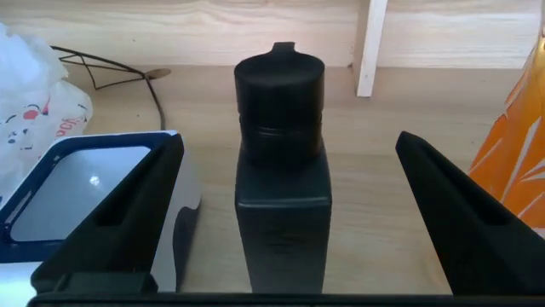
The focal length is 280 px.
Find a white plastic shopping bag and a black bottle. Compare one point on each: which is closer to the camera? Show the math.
White plastic shopping bag: pixel (35, 94), depth ≈ 26.6 cm
Black bottle: pixel (281, 170), depth ≈ 10.5 cm
Compare the depths: 10.5 < 26.6
Closer to the camera: black bottle
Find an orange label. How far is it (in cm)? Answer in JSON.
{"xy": [519, 162], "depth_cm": 11.4}
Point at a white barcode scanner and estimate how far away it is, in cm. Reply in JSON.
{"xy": [85, 192], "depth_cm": 16.8}
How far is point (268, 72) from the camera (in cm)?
9.2
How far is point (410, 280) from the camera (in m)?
0.176
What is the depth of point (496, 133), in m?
0.131
